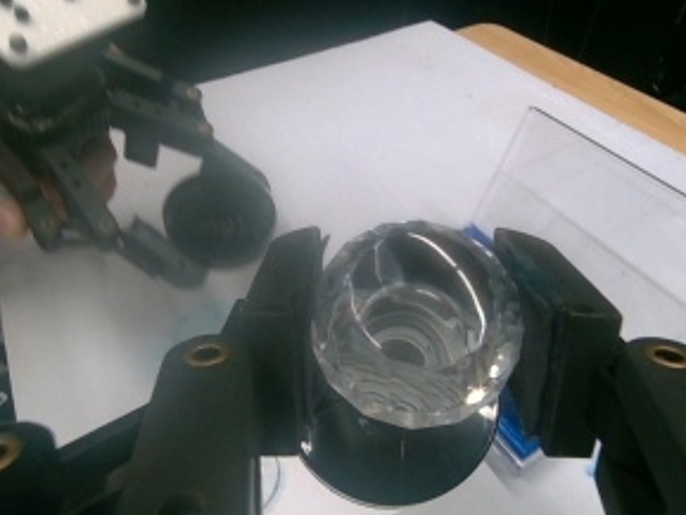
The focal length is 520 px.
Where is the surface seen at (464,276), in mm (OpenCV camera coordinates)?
(21, 3, 90)

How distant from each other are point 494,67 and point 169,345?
42.5 cm

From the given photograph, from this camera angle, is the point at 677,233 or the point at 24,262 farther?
the point at 24,262

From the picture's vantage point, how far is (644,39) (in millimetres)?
1356

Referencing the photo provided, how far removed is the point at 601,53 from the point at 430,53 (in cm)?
112.2

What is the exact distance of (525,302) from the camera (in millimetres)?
86

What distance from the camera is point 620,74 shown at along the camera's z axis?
1436mm

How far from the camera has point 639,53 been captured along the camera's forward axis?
4.542 ft

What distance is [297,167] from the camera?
413 mm

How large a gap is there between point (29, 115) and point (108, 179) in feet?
0.205

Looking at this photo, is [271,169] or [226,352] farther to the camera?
[271,169]

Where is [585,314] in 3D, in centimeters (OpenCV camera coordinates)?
(3.6, 0.8, 7.4)

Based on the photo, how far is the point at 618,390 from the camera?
70mm

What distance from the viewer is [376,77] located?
1.704 ft

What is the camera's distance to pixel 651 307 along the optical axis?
289mm

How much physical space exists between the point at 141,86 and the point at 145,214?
13.7 cm

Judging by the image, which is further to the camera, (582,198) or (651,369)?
(582,198)
